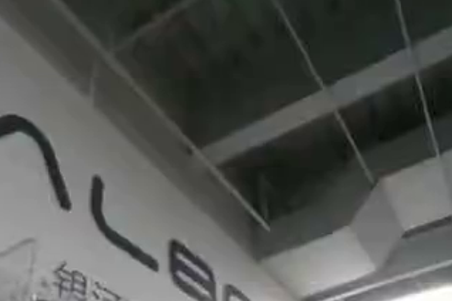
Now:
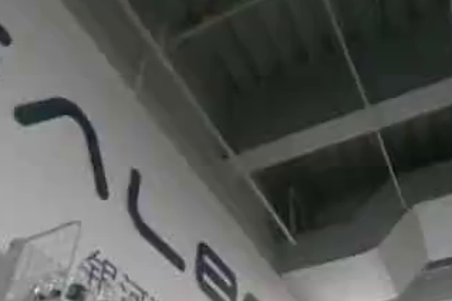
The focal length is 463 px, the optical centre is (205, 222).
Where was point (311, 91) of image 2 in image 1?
[267, 78]
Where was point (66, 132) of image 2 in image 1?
[20, 148]
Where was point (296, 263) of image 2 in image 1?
[273, 248]
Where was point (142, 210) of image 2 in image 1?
[107, 216]
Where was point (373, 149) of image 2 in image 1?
[335, 128]
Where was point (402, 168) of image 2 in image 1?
[366, 143]
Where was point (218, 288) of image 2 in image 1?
[195, 283]
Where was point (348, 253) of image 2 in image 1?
[323, 234]
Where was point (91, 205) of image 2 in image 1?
[53, 217]
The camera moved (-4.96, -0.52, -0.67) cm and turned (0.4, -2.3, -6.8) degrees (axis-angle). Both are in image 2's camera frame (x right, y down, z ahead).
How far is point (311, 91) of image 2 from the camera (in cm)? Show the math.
Match in image 1: (267, 78)
Lens distortion: small
Corrected for the turn = (267, 78) rotated by (-0.4, 2.3, 6.8) degrees = (302, 90)
Shift in x = 302 − 311 = -9 px, too small to triangulate
Depth by eye ≈ 255.9 cm
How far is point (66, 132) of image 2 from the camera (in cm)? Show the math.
Match in image 1: (20, 148)
Lens distortion: small
Corrected for the turn = (20, 148) rotated by (-0.4, 2.3, 6.8) degrees = (51, 132)
Shift in x = 51 − 66 = -15 px
Pixels from centre = 51 − 205 = -154 px
Depth = (focal length × move right − pixels from centre × move ahead) ÷ shift = (463 × (-4.96) − (-154) × (-0.67)) ÷ (-15) = (-2296.48 − 103.18) ÷ (-15) = -2399.66 ÷ (-15) = 160.0 cm
